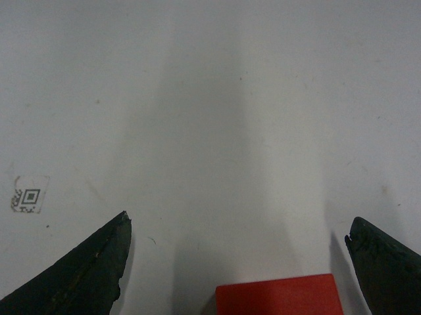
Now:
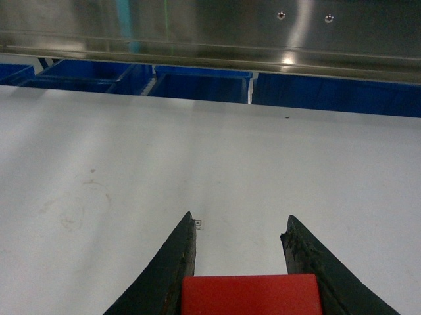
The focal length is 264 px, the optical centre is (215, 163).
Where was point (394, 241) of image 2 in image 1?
out of view
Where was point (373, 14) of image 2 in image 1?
out of view
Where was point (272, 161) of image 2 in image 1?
[211, 42]
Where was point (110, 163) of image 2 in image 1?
out of view
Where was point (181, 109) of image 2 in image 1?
out of view
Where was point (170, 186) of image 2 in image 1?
out of view
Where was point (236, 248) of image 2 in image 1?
hidden
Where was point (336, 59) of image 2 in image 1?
out of view
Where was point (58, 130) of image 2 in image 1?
out of view
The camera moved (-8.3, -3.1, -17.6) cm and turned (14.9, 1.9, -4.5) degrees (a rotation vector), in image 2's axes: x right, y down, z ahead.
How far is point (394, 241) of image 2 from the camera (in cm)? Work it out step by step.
Match in image 1: out of view, so can't triangulate
Depth by eye ≈ 29.2 cm
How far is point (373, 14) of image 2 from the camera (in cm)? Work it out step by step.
Match in image 1: out of view, so can't triangulate
Depth by eye ≈ 29.8 cm
